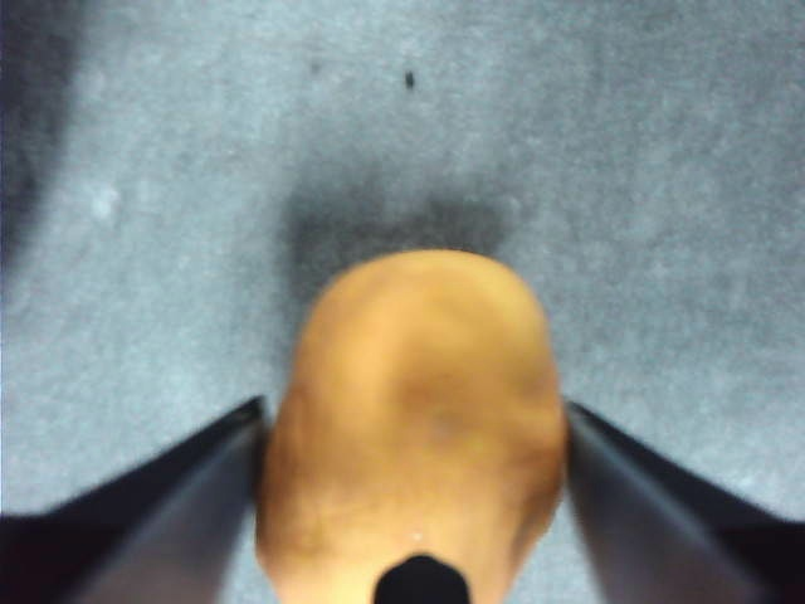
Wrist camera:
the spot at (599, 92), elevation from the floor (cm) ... 0.0
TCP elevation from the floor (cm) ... 2.3
